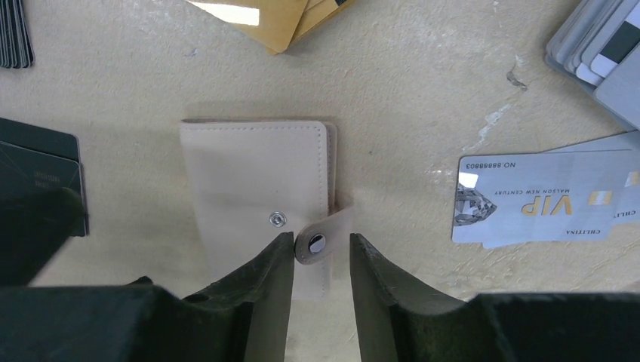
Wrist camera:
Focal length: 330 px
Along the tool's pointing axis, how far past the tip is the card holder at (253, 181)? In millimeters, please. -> 33 mm ahead.
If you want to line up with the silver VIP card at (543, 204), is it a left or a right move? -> Going by the photo, right.
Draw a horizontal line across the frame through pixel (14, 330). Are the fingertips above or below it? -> The fingertips appear above pixel (14, 330) in the frame.
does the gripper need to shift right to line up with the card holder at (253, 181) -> No.
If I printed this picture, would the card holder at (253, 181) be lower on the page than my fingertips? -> No.
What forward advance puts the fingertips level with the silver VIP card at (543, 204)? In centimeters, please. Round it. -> Around 3 cm forward.
